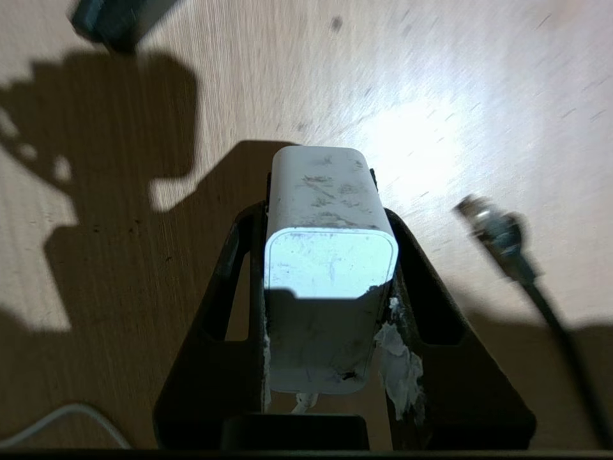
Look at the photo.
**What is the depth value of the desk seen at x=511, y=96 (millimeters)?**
169 millimeters

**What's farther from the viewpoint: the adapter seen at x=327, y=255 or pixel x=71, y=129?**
Pixel x=71, y=129

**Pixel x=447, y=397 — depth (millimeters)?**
70 millimeters

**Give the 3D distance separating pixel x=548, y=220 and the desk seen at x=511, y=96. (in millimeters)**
55 millimeters

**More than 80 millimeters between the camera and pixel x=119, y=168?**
Yes

